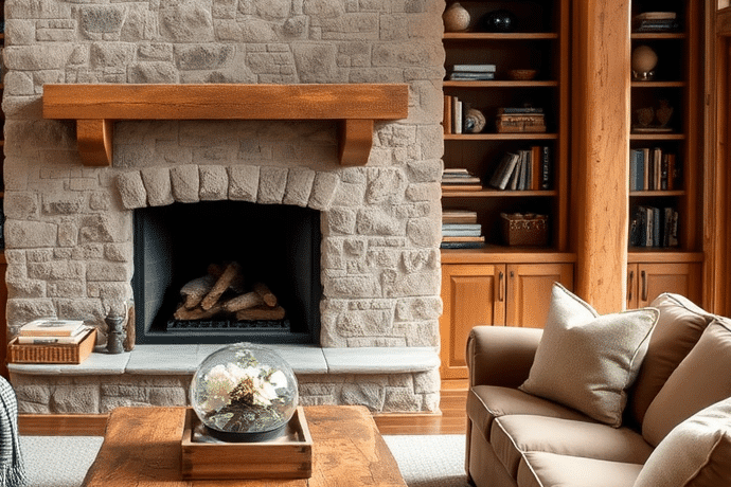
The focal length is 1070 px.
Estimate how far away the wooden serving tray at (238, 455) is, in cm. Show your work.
Endpoints: (180, 443), (312, 443)
Physical size ≈ 38.5 cm
Size in the image = 312 − 180 = 132 px
Depth = focal length × physical size ÷ size in the image = 1070 × 38.5 ÷ 132 = 312.1 cm
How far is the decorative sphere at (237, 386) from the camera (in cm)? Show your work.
Endpoints: (189, 393), (298, 393)
Physical size ≈ 32.8 cm
Size in the image = 298 − 189 = 109 px
Depth = focal length × physical size ÷ size in the image = 1070 × 32.8 ÷ 109 = 322.0 cm
